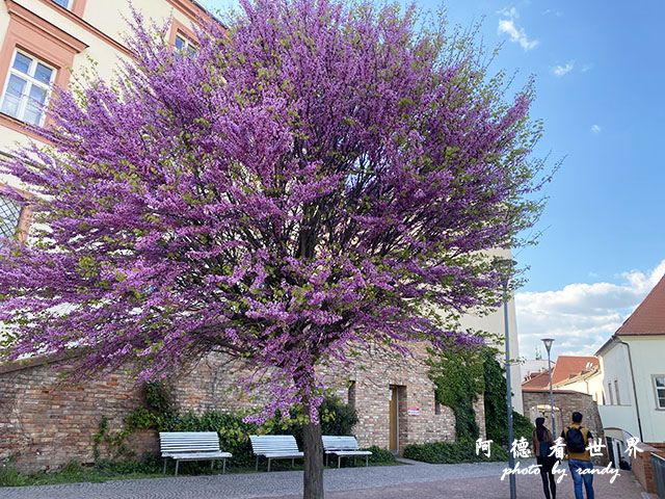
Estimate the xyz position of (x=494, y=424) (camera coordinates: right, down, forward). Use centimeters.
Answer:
(690, 747, 1998)

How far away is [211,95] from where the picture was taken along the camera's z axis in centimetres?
568

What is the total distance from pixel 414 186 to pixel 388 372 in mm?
11592

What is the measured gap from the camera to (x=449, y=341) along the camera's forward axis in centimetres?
627

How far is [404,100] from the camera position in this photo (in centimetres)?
569

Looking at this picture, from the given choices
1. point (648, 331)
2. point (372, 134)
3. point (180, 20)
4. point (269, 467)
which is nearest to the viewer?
point (372, 134)

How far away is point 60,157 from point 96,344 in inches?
143

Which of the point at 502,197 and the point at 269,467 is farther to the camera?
the point at 269,467

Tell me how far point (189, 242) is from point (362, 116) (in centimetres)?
270

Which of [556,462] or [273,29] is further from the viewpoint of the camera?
[556,462]

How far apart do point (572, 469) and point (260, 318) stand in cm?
607

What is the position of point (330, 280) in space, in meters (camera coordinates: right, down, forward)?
(-0.02, 0.39, 6.03)

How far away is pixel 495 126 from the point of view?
6254mm

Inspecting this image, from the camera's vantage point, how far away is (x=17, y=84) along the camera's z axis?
10.5 metres

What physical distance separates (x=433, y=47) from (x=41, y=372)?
29.0ft

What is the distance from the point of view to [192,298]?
548 centimetres

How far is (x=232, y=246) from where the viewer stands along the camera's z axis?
5.58 metres

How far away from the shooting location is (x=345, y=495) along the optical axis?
28.4 feet

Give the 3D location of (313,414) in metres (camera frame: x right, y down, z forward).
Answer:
(-0.21, 1.81, 5.16)

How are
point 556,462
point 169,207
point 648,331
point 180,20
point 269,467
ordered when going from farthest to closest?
1. point 648,331
2. point 180,20
3. point 269,467
4. point 556,462
5. point 169,207

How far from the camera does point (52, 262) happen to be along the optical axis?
5367 millimetres

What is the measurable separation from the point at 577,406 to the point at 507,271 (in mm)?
22743

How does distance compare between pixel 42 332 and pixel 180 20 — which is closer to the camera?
pixel 42 332
